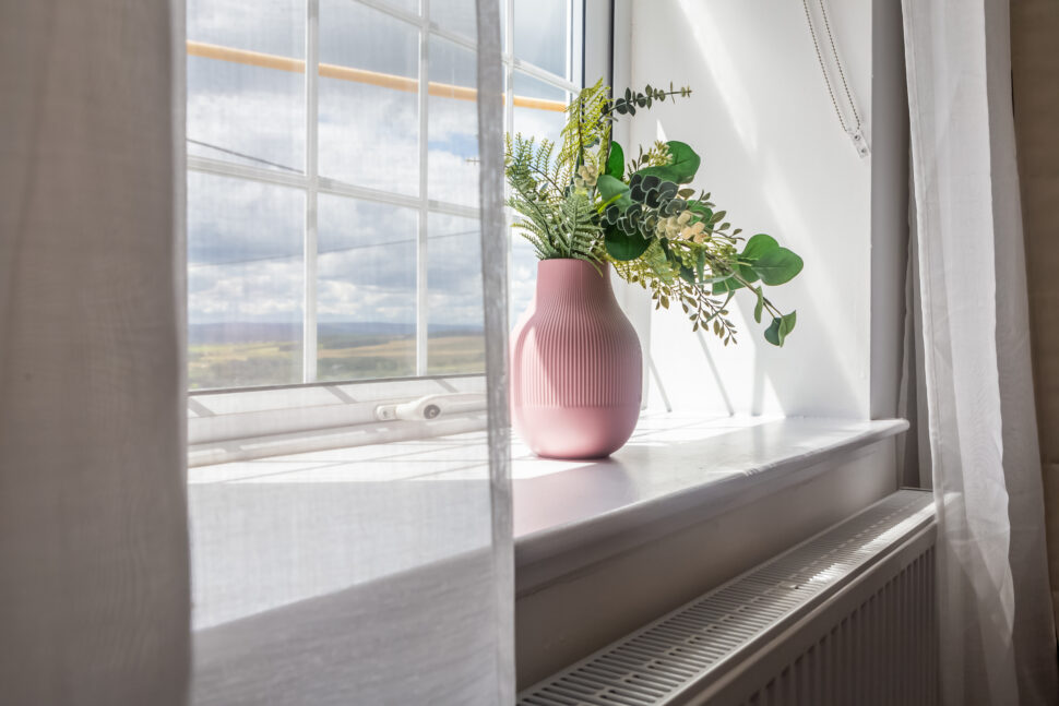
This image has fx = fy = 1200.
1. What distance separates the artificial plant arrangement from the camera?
~1249 millimetres
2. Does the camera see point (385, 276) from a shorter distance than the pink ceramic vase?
Yes
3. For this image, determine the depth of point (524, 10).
~1686 millimetres
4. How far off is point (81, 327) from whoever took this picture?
~582 millimetres
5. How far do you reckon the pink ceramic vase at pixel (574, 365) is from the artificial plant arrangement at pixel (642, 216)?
~170 millimetres
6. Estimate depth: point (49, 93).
~573 millimetres
